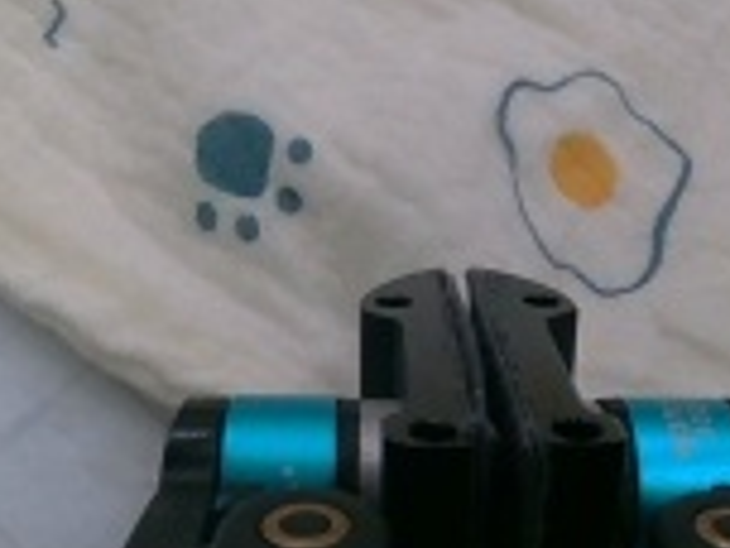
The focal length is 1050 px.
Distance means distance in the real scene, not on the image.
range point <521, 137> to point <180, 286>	4.9 cm
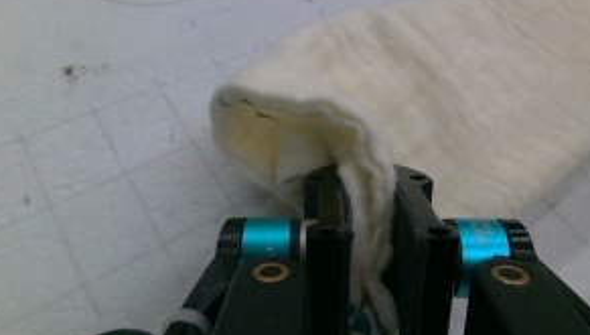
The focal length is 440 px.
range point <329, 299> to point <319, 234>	1.2 cm
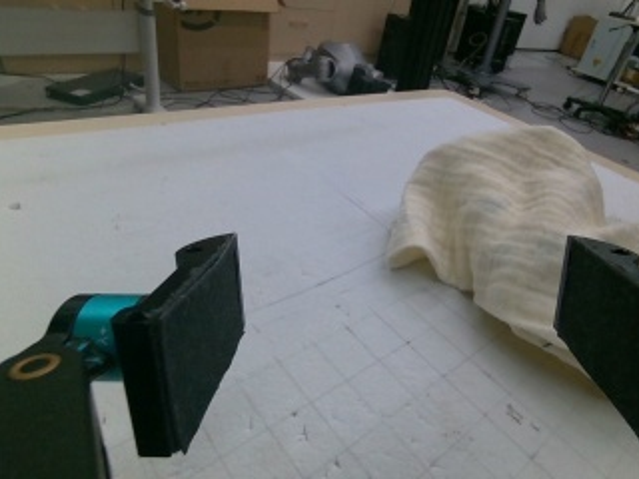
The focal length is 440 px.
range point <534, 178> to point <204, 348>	22.8 cm
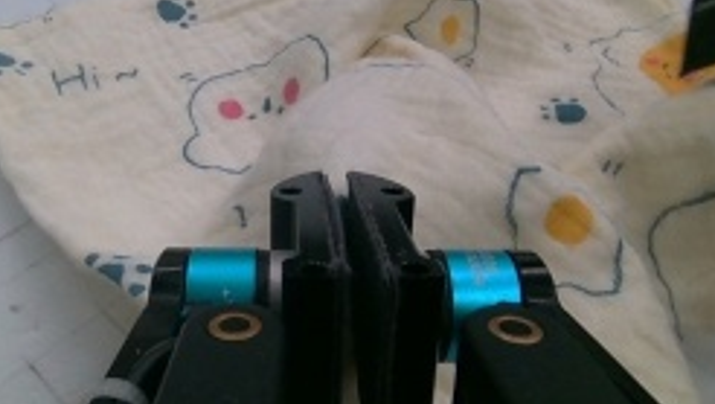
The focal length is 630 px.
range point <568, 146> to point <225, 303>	16.5 cm
